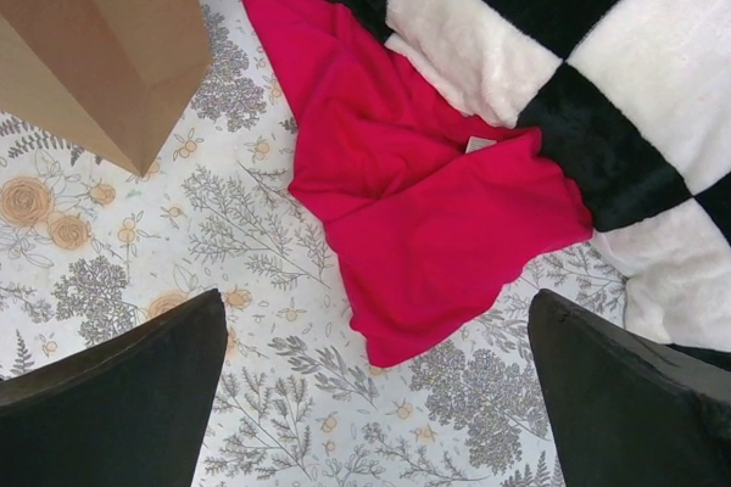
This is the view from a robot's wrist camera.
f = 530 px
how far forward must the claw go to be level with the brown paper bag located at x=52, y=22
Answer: 13.2 cm.
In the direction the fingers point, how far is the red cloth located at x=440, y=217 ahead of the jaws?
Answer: 23.2 cm.
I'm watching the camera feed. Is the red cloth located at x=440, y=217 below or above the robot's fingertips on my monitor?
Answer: Above.
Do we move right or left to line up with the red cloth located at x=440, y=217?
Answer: Right.
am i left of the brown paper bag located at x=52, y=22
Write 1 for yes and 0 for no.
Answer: 0
